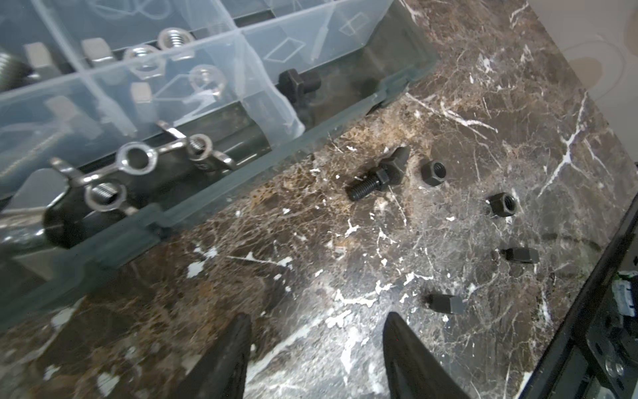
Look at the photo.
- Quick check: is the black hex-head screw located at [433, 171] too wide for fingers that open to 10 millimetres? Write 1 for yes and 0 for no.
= 1
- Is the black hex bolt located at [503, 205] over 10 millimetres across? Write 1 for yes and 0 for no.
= 1
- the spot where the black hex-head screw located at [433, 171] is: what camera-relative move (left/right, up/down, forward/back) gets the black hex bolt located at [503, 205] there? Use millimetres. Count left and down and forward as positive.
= 80, -30, -18
